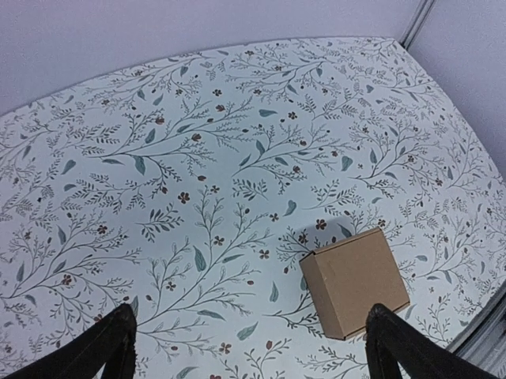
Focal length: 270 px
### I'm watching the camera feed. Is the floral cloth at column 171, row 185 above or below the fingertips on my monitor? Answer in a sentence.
In the frame, the floral cloth at column 171, row 185 is above the fingertips.

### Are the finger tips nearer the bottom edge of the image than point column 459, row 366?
No.

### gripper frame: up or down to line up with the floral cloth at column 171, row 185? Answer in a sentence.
It's down in the gripper's frame.

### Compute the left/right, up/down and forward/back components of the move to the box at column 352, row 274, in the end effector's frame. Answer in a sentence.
The gripper should go 0.116 m to the right, 0.126 m down and 0.154 m forward.

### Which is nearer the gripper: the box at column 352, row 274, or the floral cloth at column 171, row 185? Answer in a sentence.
It's the box.

